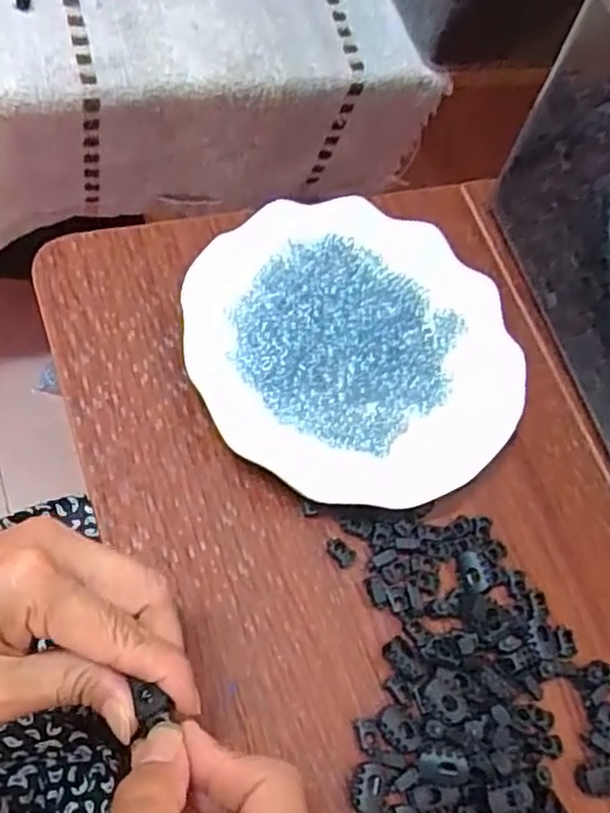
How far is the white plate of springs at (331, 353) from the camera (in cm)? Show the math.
Edges: (182, 353), (524, 355)
Actual span ~ 18.6 cm
Span in pixels = sqrt((524 - 182)**2 + (355 - 353)**2) = 342 px
Focal length ~ 680 px
Distance = focal length * actual span / span in pixels = 680 * 18.6 / 342 = 37.0 cm
